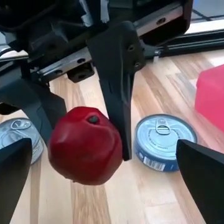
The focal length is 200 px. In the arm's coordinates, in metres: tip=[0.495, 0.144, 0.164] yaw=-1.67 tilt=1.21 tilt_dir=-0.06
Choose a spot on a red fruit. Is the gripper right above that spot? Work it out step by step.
Red fruit: at (85, 153)
Spot straight below the gripper: (105, 147)
Gap right in the image ~ -0.009 m
Gap up in the image ~ -0.007 m
Image right, in the arm's axes = (cos(yaw), sin(yaw)) = (cos(-1.67), sin(-1.67)) = (-0.099, -0.995)
Image up, in the arm's axes = (-sin(yaw), cos(yaw)) = (0.995, -0.099)
Move = gap right * image right + gap up * image up = -0.009 * (-0.099, -0.995) + (-0.007) * (0.995, -0.099) = (-0.006, 0.010) m
New position = tip + move = (0.495, 0.144) + (-0.006, 0.010) = (0.489, 0.154) m
Length of the move = sqrt((-0.006)**2 + 0.010**2) = 0.012 m
Lined up (within 0.02 m)? 0.012 < 0.02, so yes
